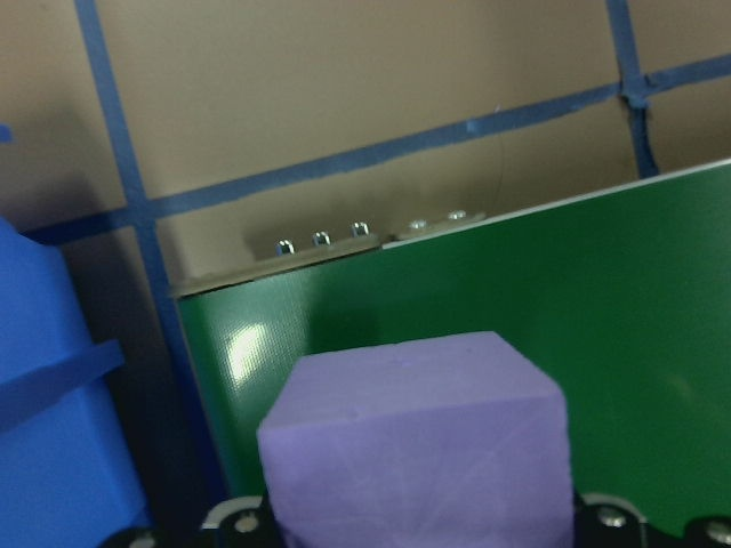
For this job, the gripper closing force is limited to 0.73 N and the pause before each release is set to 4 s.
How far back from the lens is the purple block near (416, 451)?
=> Approx. 12.0 cm.
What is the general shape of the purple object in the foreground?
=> A block with flat faces
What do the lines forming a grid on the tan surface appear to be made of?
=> The lines appear to be made of adhesive tape.
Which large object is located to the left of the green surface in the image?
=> A blue, box-like object
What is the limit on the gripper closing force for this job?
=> The gripper closing force is limited to 0.73 N.
